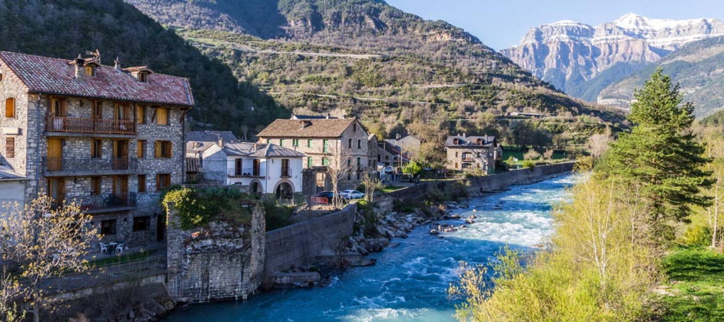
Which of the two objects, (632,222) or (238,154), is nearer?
(632,222)

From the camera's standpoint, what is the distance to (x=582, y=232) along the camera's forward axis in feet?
78.9

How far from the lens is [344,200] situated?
4328cm

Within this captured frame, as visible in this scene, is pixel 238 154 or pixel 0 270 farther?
pixel 238 154

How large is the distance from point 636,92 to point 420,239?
19202 millimetres

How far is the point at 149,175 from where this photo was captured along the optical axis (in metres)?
28.3

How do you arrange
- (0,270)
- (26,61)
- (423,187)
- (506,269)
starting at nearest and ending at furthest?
(506,269), (0,270), (26,61), (423,187)

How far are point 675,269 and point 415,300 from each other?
556 inches

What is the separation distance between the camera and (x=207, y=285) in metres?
24.6

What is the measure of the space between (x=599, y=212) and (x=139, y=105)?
24023mm

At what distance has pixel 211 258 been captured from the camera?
24656 millimetres

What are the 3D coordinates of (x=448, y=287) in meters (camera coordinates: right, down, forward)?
(4.90, 7.14, 28.08)

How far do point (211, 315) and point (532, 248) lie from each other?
2376 centimetres

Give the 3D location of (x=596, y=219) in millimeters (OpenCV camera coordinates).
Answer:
(11006, 2749, 23328)

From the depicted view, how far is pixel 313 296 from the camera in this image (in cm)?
2684

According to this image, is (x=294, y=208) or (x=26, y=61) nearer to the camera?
(x=26, y=61)

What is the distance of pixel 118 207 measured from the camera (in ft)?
86.9

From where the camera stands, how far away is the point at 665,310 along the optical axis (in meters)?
20.5

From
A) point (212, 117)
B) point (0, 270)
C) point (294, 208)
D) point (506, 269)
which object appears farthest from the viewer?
point (212, 117)

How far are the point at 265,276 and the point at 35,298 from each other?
1202 centimetres

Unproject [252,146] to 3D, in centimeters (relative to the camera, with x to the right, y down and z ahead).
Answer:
(-945, -123, 4275)

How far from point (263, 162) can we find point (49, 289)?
23.0m

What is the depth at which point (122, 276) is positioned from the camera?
73.0 feet
